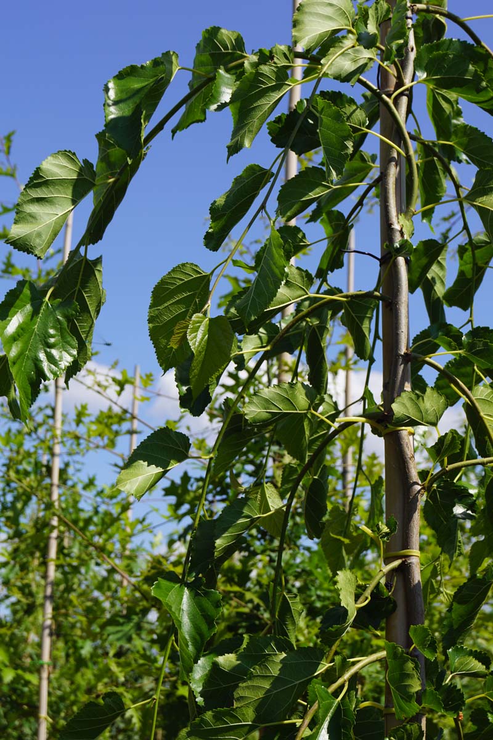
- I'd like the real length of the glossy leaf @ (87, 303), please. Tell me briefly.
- The estimated length of the glossy leaf @ (87, 303) is 0.14 m.
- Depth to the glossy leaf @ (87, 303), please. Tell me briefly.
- The glossy leaf @ (87, 303) is at a depth of 1.30 m.
